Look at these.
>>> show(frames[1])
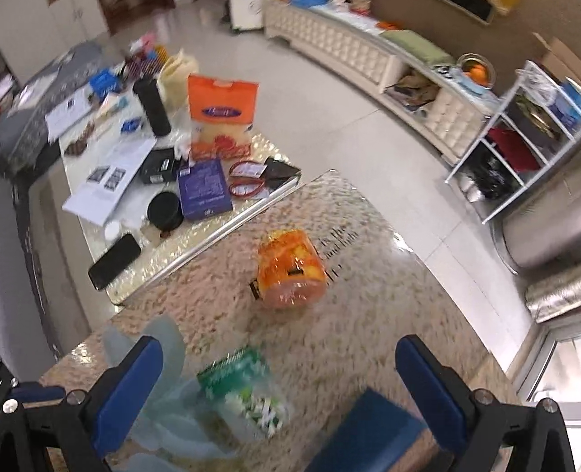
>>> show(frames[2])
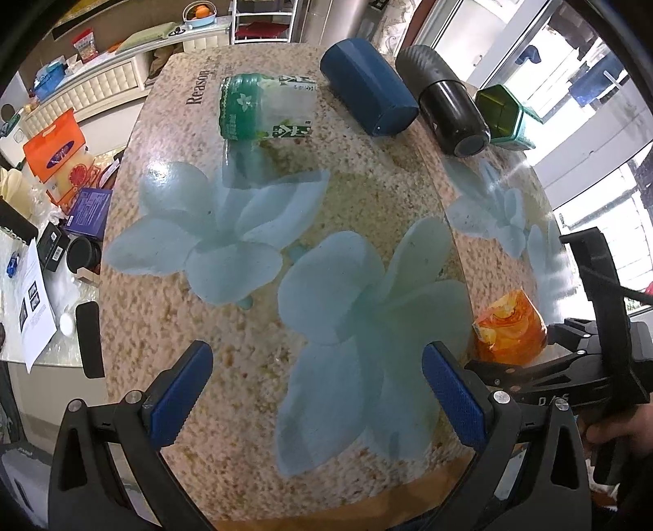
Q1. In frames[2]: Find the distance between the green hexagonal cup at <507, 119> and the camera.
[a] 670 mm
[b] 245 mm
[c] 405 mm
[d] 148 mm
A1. [b]

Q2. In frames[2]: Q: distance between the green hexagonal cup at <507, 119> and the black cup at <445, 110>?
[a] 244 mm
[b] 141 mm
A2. [b]

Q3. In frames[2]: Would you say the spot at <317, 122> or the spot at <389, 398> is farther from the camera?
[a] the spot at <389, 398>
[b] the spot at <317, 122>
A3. [b]

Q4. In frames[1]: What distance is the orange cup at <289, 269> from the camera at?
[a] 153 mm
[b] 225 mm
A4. [b]

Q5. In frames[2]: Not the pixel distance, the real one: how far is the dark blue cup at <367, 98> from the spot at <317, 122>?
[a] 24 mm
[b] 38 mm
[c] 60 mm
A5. [c]

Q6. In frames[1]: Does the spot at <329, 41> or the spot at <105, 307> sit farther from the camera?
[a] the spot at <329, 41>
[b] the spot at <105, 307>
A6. [a]

